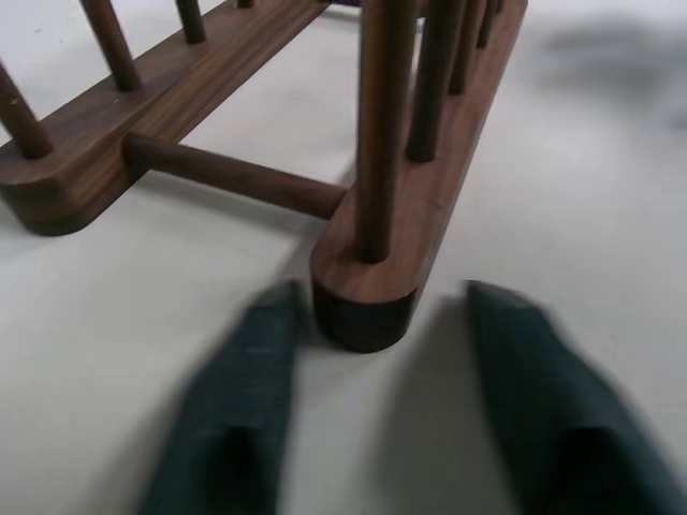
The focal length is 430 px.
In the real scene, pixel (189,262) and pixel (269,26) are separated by 12.3 cm, point to point.
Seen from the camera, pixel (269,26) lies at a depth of 18.1 cm.
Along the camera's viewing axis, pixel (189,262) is 11.1 cm out.
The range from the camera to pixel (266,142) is 14.8 cm.
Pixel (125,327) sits 9.8 cm from the camera.
